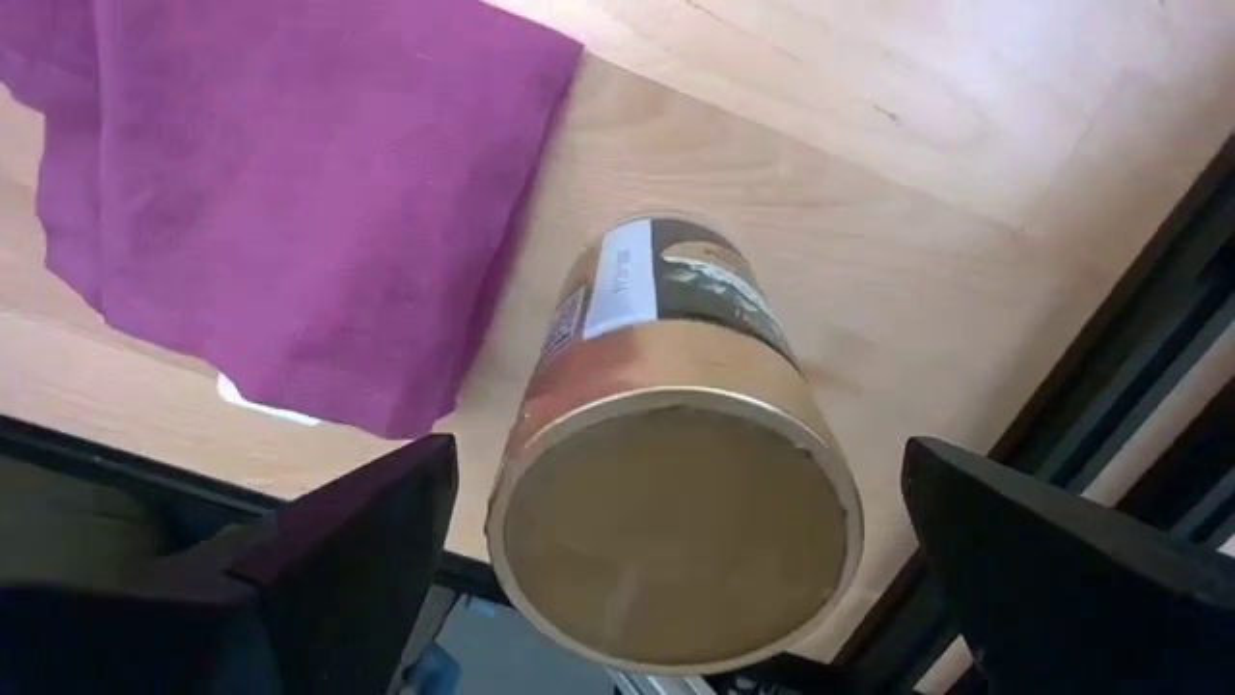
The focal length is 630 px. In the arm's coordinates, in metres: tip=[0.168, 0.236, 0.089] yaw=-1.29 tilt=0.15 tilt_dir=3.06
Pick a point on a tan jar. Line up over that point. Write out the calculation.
Tan jar: at (666, 456)
Where the gripper would land: (681, 456)
Gap right in the picture ≈ -0.004 m
Gap up in the picture ≈ 0.012 m
Picture right, in the arm's axes = (cos(yaw), sin(yaw)) = (cos(-1.29), sin(-1.29)) = (0.277, -0.961)
Picture up, in the arm's axes = (-sin(yaw), cos(yaw)) = (0.961, 0.277)
Move = gap right × picture right + gap up × picture up = -0.004 × (0.277, -0.961) + 0.012 × (0.961, 0.277) = (0.010, 0.007) m
New position = tip + move = (0.168, 0.236) + (0.010, 0.007) = (0.178, 0.243) m
Distance to move = √(0.010² + 0.007²) = 0.012 m
Lined up before the move (within 0.02 m)? 0.012 < 0.02, so yes
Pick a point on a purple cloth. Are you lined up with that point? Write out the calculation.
Purple cloth: at (290, 184)
Where the gripper would land: (681, 456)
Gap right in the picture ≈ -0.096 m
Gap up in the picture ≈ 0.030 m
Picture right, in the arm's axes = (cos(yaw), sin(yaw)) = (cos(-1.29), sin(-1.29)) = (0.277, -0.961)
Picture up, in the arm's axes = (-sin(yaw), cos(yaw)) = (0.961, 0.277)
Move = gap right × picture right + gap up × picture up = -0.096 × (0.277, -0.961) + 0.030 × (0.961, 0.277) = (0.002, 0.101) m
New position = tip + move = (0.168, 0.236) + (0.002, 0.101) = (0.170, 0.337) m
Distance to move = √(0.002² + 0.101²) = 0.101 m
Lined up (within 0.02 m)? 0.101 ≥ 0.02, so no
